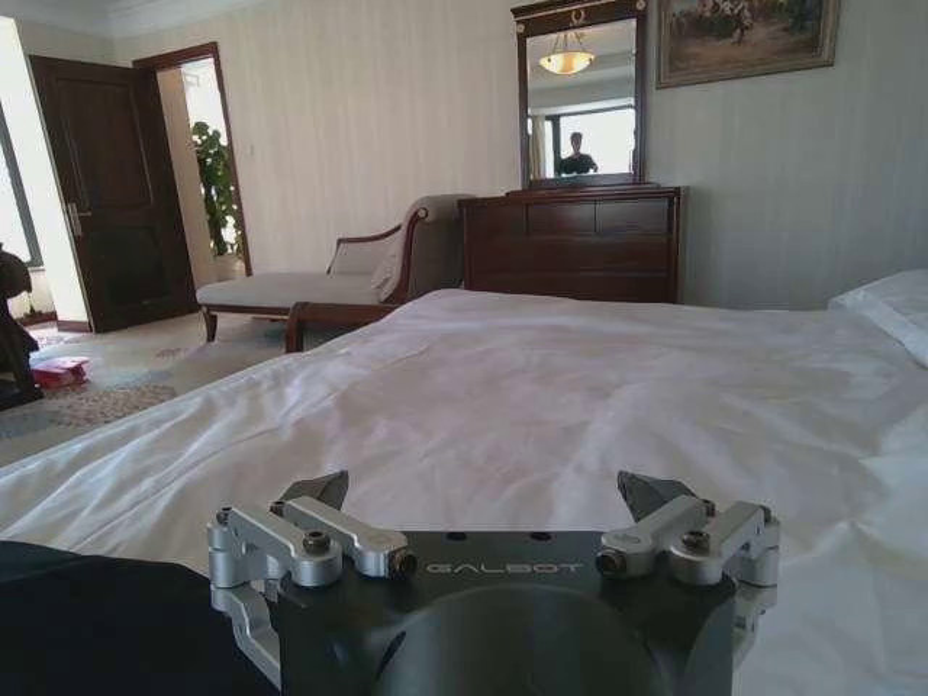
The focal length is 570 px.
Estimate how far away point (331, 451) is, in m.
0.686
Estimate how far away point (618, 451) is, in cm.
61.9
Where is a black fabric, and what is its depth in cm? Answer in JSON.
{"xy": [92, 624], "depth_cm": 41.1}
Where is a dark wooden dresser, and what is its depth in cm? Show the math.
Pixel: (585, 242)
Edges: (466, 244), (679, 244)
Size in the image = 679 - 466 = 213 px
Real size ~ 111.6 cm
Depth = focal length * real size / size in the image = 570 * 111.6 / 213 = 298.6 cm
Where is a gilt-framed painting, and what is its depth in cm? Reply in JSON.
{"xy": [714, 39], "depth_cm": 280.8}
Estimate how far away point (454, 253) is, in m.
3.470
